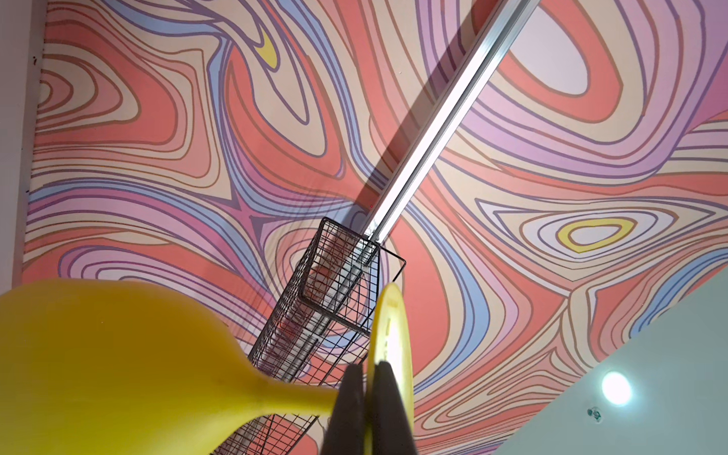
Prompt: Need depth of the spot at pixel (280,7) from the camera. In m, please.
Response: ~0.369 m

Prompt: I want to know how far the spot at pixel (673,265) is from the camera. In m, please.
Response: ~0.523 m

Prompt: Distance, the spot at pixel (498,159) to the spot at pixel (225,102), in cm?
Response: ~36.8 cm

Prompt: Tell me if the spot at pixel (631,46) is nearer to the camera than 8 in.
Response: No

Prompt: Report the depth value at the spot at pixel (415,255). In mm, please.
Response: ~540 mm

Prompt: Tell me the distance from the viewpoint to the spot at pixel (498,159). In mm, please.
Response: ~453 mm

